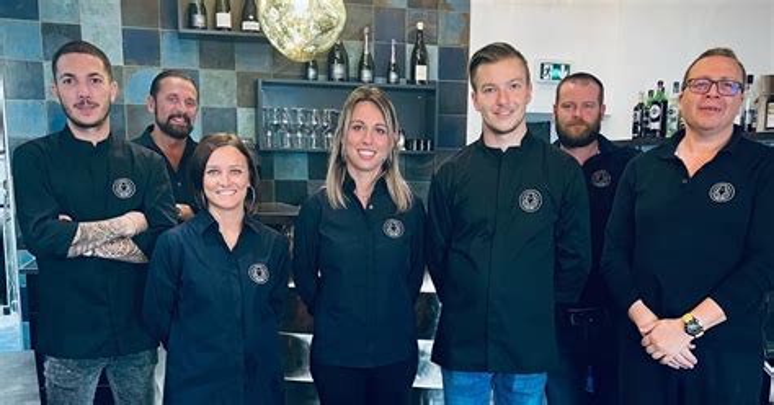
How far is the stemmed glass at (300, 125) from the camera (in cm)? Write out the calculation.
Opposite edges: (299, 107), (299, 149)
Actual size ≈ 26.4 cm
Apparent size = 149 - 107 = 42 px
Focal length ≈ 570 px
Distance = focal length * actual size / apparent size = 570 * 26.4 / 42 = 358.3 cm
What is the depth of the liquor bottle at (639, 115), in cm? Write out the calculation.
Opposite edges: (640, 92), (638, 138)
Actual size ≈ 23.2 cm
Apparent size = sqrt((640 - 638)^2 + (138 - 92)^2) = 46 px
Distance = focal length * actual size / apparent size = 570 * 23.2 / 46 = 287.5 cm
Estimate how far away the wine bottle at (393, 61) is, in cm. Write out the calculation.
Opposite edges: (394, 38), (394, 83)
Actual size ≈ 29.8 cm
Apparent size = 83 - 38 = 45 px
Distance = focal length * actual size / apparent size = 570 * 29.8 / 45 = 377.5 cm
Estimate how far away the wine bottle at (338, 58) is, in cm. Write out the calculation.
Opposite edges: (337, 41), (339, 81)
Actual size ≈ 25.9 cm
Apparent size = sqrt((339 - 337)^2 + (81 - 41)^2) = 40 px
Distance = focal length * actual size / apparent size = 570 * 25.9 / 40 = 369.1 cm
